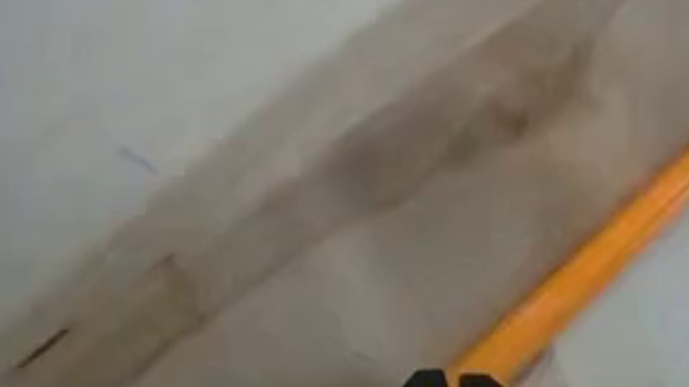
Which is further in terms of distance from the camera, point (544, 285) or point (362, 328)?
point (544, 285)

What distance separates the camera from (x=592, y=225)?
14.5cm

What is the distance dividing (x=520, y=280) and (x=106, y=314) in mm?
72

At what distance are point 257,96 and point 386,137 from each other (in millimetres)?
22

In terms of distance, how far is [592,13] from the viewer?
5.65 inches

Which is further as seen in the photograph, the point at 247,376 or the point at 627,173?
the point at 627,173

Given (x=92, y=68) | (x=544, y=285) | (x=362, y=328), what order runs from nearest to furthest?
(x=92, y=68)
(x=362, y=328)
(x=544, y=285)

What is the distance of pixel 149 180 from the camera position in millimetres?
98

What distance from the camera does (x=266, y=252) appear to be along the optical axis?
0.11 meters

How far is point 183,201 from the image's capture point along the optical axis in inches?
3.94

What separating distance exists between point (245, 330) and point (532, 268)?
2.23 inches

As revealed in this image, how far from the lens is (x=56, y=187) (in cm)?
9.1

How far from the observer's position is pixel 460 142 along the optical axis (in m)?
0.13

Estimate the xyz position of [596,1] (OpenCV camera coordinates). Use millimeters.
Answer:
(47, -35, 144)

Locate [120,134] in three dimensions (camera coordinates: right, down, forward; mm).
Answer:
(-27, -7, 95)

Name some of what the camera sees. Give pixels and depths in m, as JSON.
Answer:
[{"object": "orange pencil", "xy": [687, 168], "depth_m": 0.160}]

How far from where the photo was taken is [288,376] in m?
0.11
